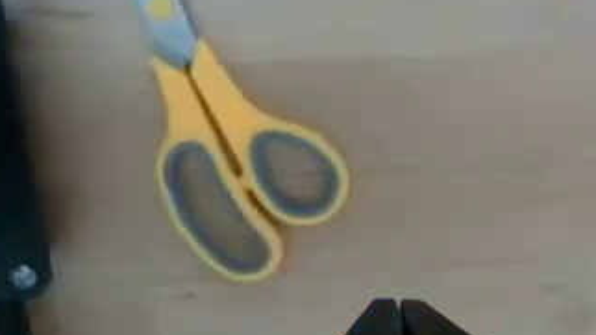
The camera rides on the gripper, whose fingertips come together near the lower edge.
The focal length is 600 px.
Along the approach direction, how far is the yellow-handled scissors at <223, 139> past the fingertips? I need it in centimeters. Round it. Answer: Looks like 15 cm.
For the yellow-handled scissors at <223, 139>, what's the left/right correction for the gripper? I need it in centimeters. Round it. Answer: Looks like 6 cm left.
